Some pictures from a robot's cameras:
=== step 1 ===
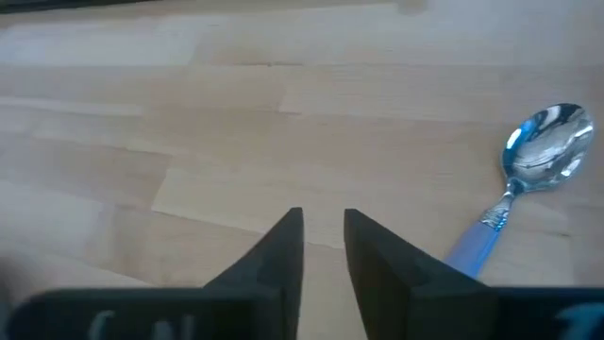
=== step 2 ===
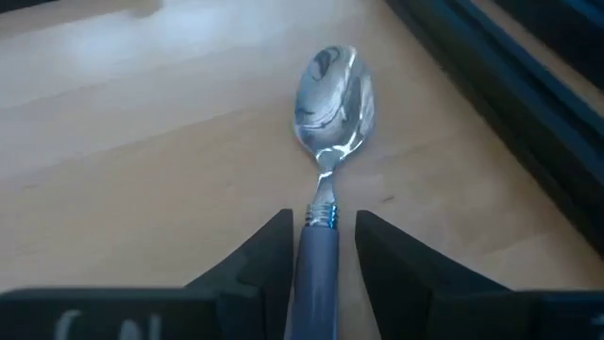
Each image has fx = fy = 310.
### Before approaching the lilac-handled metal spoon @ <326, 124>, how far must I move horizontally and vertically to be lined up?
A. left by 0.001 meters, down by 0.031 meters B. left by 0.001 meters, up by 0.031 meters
B

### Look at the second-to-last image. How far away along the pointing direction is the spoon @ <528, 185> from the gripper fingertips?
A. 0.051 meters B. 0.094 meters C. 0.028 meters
A

